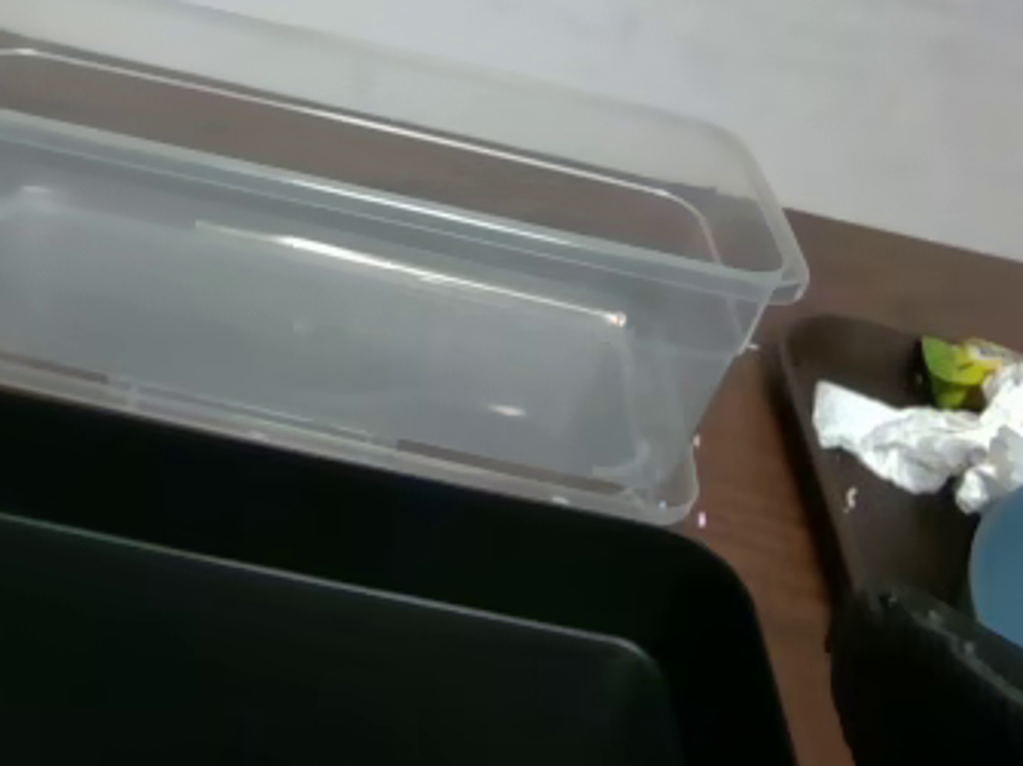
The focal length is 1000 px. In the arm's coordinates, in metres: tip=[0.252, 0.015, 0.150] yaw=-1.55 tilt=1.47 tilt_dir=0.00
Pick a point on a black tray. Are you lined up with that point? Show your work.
Black tray: pixel (300, 642)
Spot straight below the gripper: below the picture
Gap right in the picture ~ 0.007 m
Gap up in the picture ~ 0.121 m
Picture right, in the arm's axes = (cos(yaw), sin(yaw)) = (cos(-1.55), sin(-1.55)) = (0.021, -1.000)
Picture up, in the arm's axes = (-sin(yaw), cos(yaw)) = (1.000, 0.021)
Move = gap right * picture right + gap up * picture up = 0.007 * (0.021, -1.000) + 0.121 * (1.000, 0.021) = (0.121, -0.004) m
Target = tip + move = (0.252, 0.015) + (0.121, -0.004) = (0.373, 0.011) m
Distance to move = sqrt(0.121**2 + (-0.004)**2) = 0.121 m
Lined up (within 0.02 m)? 0.121 >= 0.02, so no
